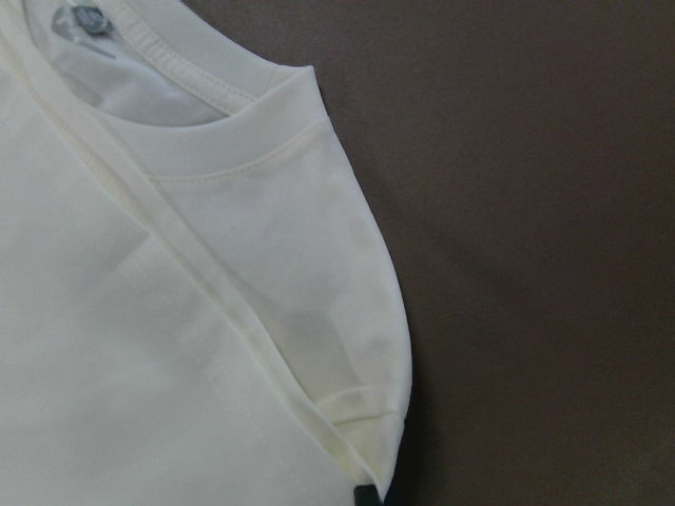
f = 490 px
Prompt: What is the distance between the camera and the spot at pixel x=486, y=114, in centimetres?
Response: 18.8 centimetres.

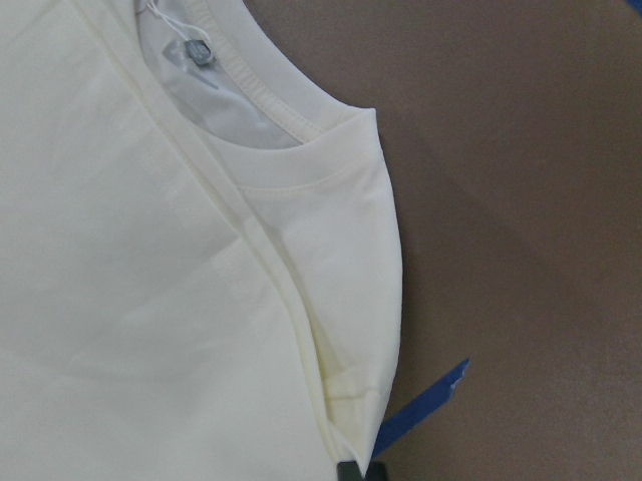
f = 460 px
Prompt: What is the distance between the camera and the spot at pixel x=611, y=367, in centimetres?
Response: 21.5 centimetres.

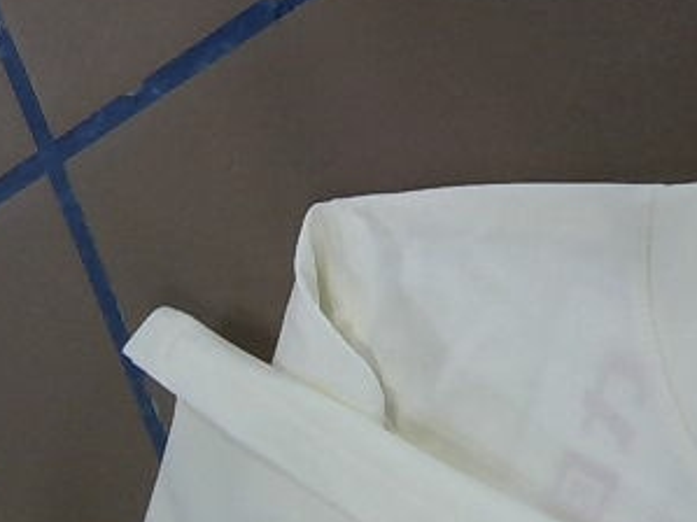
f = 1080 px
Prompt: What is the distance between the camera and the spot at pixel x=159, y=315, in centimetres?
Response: 41.4 centimetres.

